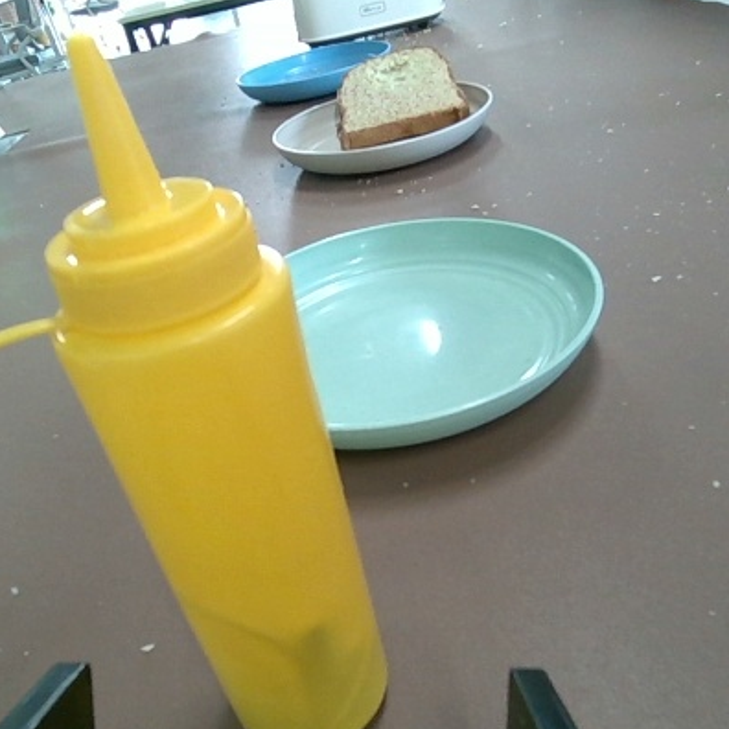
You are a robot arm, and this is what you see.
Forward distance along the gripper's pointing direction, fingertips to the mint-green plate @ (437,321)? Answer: 21.5 centimeters
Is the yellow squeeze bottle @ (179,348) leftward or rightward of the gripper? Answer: Left
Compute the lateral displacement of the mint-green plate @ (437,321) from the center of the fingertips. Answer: Right 5.5 centimeters
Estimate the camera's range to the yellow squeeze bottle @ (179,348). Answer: 11.9 centimeters
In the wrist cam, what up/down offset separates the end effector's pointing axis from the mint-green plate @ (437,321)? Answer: Up 8.9 centimeters
